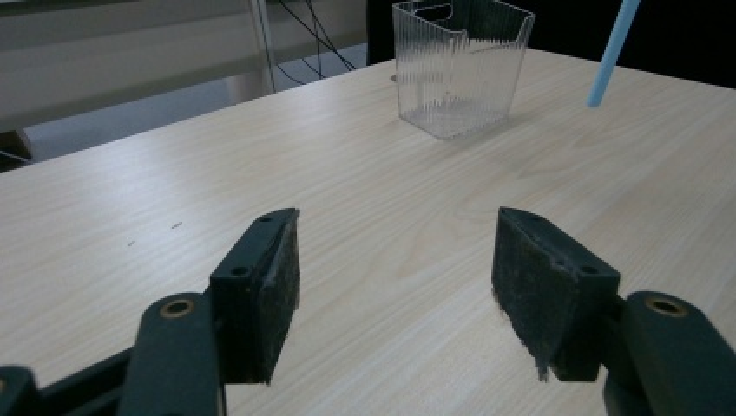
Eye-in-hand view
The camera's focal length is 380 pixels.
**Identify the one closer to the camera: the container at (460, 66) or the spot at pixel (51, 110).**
The container at (460, 66)

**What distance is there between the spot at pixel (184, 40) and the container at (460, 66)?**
Around 134.9 cm

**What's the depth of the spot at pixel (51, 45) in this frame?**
Around 114.9 cm

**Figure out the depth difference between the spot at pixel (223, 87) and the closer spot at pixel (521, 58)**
Around 189.8 cm

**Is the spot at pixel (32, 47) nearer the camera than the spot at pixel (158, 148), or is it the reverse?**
The spot at pixel (158, 148)

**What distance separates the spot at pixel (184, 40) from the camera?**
Around 135.2 cm

